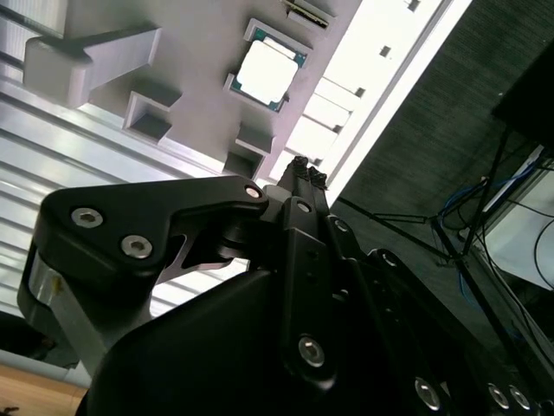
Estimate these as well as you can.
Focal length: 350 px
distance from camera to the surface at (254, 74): 29cm
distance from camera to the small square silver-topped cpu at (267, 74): 29cm
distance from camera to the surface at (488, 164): 124cm
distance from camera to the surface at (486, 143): 120cm
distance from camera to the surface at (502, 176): 125cm
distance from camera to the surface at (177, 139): 34cm
